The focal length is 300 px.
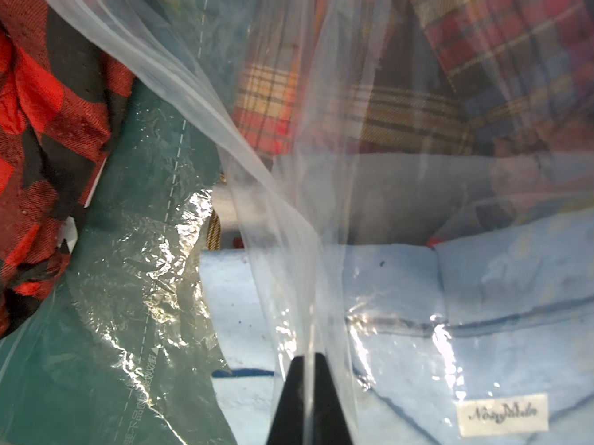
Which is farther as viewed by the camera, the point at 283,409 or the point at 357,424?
the point at 357,424

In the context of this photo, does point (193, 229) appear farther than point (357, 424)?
Yes

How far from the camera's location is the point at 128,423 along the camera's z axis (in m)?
0.238

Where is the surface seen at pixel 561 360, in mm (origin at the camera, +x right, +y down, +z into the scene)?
(85, 41, 95)

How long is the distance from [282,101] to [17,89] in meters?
0.159

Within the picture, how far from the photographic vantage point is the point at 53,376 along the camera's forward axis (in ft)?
0.782

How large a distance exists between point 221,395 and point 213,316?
50 millimetres

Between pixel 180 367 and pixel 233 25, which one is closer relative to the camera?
pixel 233 25

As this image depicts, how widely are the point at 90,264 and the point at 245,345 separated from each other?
0.140 metres

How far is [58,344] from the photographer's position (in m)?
0.233

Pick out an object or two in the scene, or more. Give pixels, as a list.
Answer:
- light blue shirt [567, 326]
- tartan garment [474, 73]
- zip strip [171, 73]

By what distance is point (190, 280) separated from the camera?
210 mm

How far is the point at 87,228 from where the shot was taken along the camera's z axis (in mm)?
213

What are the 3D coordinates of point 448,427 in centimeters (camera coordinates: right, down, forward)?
(5.8, 7.3, 11.4)

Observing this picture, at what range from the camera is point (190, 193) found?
199 millimetres

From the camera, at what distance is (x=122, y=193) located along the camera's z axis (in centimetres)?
20.5

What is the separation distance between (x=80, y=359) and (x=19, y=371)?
57mm

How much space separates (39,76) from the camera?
17.3cm
